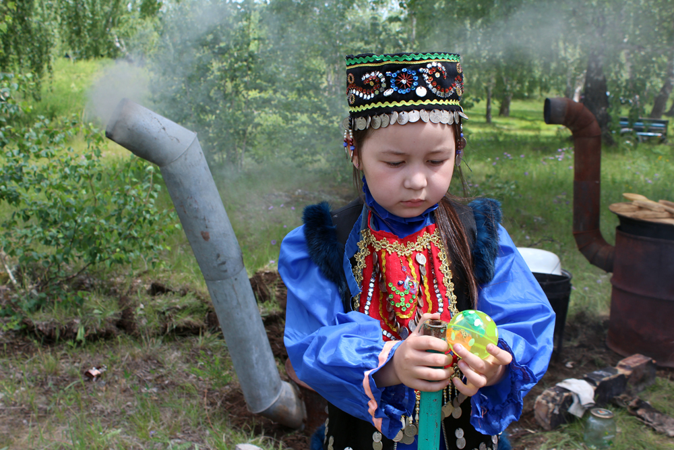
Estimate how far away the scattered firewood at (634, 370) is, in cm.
323.4
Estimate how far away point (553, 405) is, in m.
2.83
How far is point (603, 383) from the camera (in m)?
3.04
